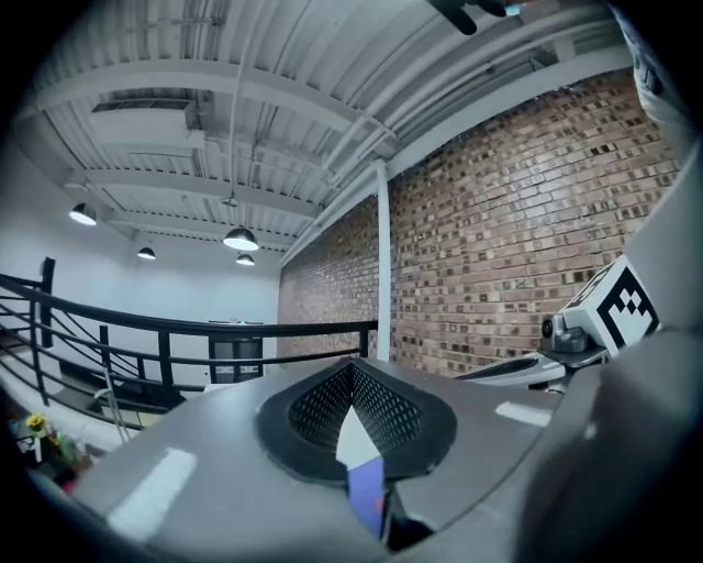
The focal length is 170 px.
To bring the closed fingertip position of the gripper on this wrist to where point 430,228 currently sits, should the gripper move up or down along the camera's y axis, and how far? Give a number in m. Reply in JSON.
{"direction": "up", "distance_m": 0.425}

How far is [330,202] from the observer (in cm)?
296.0

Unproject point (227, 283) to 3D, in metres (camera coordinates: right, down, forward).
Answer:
(-3.894, 0.151, 4.557)

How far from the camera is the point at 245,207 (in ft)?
9.879

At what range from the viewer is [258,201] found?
7.936 feet

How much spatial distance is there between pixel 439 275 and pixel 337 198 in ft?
5.649

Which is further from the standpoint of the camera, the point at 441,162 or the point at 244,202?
the point at 244,202

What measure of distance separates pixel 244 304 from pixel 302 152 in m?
4.843

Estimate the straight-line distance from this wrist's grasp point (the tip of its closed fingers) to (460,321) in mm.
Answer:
1036

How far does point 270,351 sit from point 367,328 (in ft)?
18.214

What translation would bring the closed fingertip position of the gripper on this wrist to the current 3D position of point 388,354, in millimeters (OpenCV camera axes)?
(271, 521, 1060)

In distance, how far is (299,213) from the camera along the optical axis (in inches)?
110.83

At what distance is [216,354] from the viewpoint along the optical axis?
4.537 metres

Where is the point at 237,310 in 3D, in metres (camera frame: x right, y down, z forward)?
(-3.648, 1.040, 4.704)

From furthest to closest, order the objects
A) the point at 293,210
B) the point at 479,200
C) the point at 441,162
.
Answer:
the point at 293,210 → the point at 441,162 → the point at 479,200

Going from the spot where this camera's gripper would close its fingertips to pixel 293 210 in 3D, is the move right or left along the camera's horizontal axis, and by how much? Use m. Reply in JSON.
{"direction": "left", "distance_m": 1.029}

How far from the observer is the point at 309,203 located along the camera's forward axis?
293.6 centimetres

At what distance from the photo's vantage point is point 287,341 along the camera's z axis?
4.261 m

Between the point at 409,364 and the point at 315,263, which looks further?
the point at 315,263

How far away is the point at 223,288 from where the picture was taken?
14.652ft

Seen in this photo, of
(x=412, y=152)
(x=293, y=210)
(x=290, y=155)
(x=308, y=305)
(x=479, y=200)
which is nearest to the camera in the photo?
(x=479, y=200)

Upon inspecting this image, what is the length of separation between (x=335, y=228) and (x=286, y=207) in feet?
3.437

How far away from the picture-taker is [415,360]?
110.5 centimetres

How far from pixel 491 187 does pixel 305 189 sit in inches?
103.61

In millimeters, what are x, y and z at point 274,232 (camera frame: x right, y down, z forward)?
(-2170, -1292, 4351)

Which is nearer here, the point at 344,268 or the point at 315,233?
the point at 344,268

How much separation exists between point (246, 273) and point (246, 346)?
2.662 m
